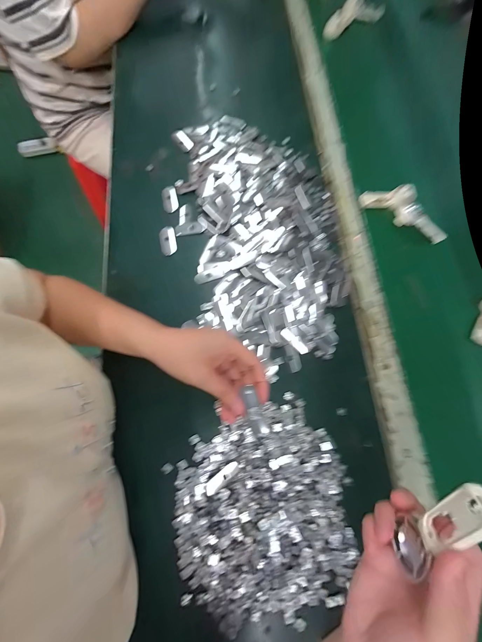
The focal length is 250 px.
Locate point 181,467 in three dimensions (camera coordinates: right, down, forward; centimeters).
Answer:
(-8.0, 19.7, 34.2)

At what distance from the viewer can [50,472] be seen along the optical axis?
0.675 ft

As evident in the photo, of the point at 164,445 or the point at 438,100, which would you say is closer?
the point at 164,445

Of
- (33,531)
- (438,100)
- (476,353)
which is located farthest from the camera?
(438,100)

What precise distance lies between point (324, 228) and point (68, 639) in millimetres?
545

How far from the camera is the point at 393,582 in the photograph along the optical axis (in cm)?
19.3

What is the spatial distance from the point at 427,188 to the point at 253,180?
643 mm

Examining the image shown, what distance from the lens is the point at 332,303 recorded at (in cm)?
41.3

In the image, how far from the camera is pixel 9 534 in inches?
6.69

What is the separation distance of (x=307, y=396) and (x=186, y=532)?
23.5 centimetres

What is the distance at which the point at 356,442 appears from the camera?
1.185ft

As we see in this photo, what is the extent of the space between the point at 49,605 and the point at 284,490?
0.251 meters

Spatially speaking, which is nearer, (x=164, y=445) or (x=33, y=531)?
(x=33, y=531)

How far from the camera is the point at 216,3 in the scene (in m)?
0.601

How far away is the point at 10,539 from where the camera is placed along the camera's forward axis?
0.169m

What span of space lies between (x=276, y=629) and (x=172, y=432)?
257 mm

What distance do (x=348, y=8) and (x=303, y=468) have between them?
97.0 centimetres

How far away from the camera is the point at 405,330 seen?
0.486 meters

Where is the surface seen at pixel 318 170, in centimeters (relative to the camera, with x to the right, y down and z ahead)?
(14.8, -28.7, 48.6)

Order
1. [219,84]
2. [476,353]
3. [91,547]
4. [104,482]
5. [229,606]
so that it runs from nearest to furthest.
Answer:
[91,547] → [104,482] → [229,606] → [476,353] → [219,84]

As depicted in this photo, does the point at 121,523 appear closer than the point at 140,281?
Yes

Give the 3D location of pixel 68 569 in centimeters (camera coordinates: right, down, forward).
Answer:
(-13.2, 19.0, 19.5)

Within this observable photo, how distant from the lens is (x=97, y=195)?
0.820m
